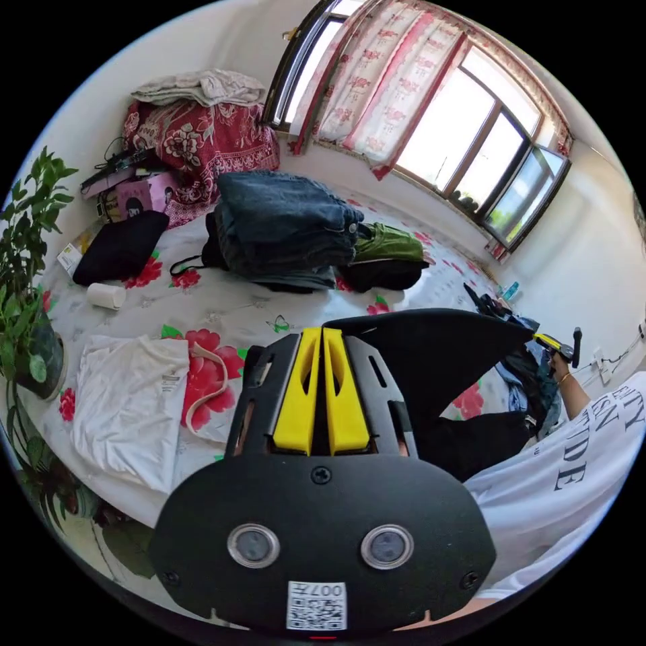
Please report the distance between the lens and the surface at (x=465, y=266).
The depth is 141.1 cm.

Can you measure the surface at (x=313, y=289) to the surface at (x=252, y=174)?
~34.3 cm

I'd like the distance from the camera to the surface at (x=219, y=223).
Estimated at 37.0 cm.

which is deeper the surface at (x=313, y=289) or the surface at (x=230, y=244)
It would be the surface at (x=313, y=289).

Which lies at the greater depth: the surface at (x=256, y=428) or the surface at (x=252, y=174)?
The surface at (x=252, y=174), I'd say.

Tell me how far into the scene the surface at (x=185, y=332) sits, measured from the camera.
The camera is 32.7 cm from the surface at (x=185, y=332).

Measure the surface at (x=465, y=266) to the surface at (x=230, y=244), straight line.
Looks like 187.9 cm.

